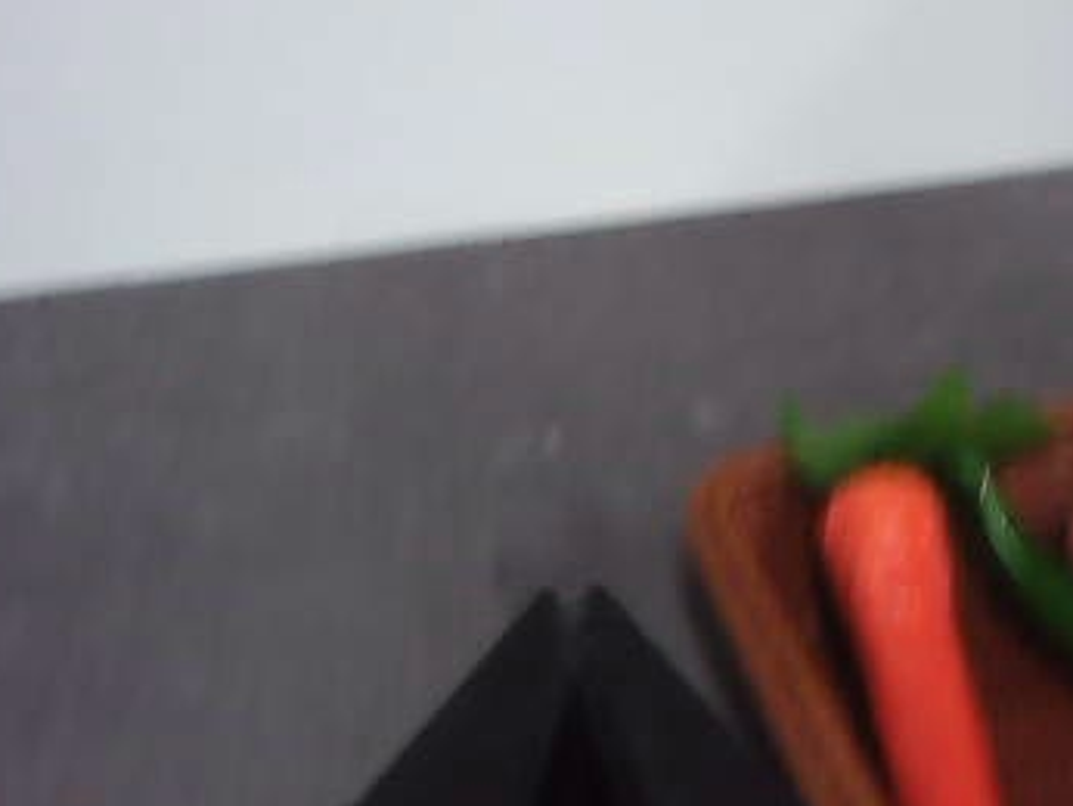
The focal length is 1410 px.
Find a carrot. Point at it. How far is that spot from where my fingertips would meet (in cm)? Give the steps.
Where the fingertips would meet: at (587, 628), depth ≈ 12.3 cm
Carrot: at (885, 550), depth ≈ 41.9 cm
Forward = object depth - fingertip depth = 41.9 - 12.3 = 29.6 cm
Right of the fingertips ≈ 9.1 cm
Down from the fingertips ≈ 4.8 cm
Total distance = sqrt(forward^2 + right^2 + down^2) = sqrt(29.6^2 + 9.1^2 + 4.8^2) = 31.3 cm
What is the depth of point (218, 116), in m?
0.727
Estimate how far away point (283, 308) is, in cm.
72.4
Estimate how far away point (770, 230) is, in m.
0.764
